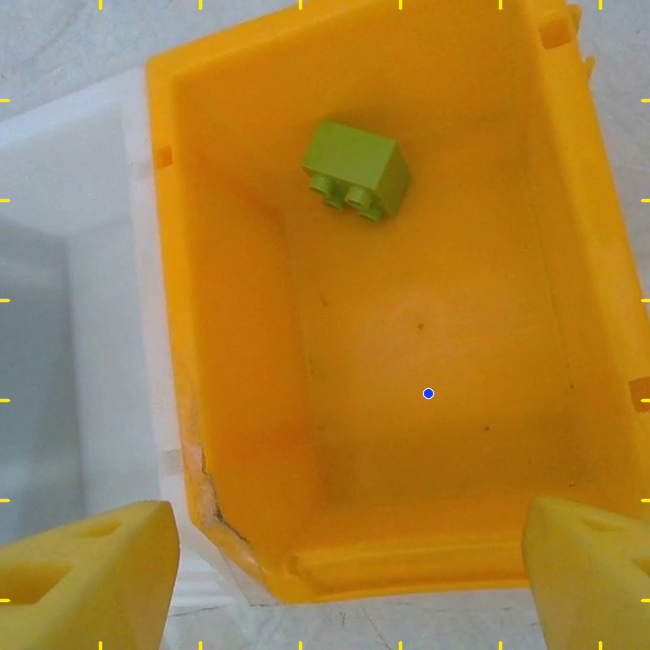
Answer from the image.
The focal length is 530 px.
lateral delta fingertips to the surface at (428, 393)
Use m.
right: 0.032 metres

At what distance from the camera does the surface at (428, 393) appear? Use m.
0.203 metres

